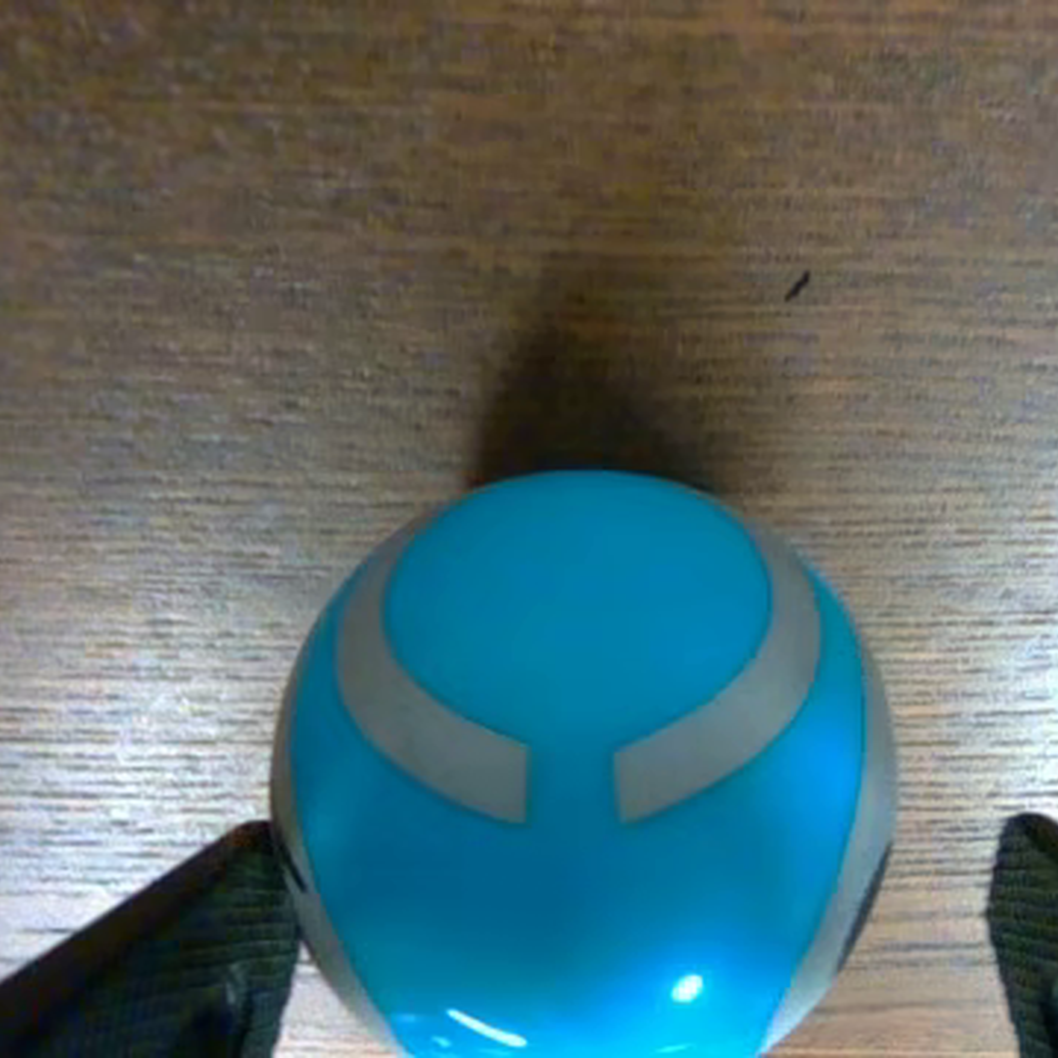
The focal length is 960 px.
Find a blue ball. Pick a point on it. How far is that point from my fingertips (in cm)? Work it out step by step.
Where the fingertips would meet: pixel (643, 869), depth ≈ 9.5 cm
Blue ball: pixel (586, 765), depth ≈ 7.6 cm
Ahead = object depth - fingertip depth = 7.6 - 9.5 = -1.9 cm
Right of the fingertips ≈ -0.4 cm
Down from the fingertips ≈ -1.5 cm
Total distance = √(ahead² + right² + down²) = √((-1.9)² + (-0.4)² + (-1.5)²) = 2.5 cm
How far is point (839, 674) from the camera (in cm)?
8.6
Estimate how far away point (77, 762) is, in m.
0.138
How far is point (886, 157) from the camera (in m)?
0.101
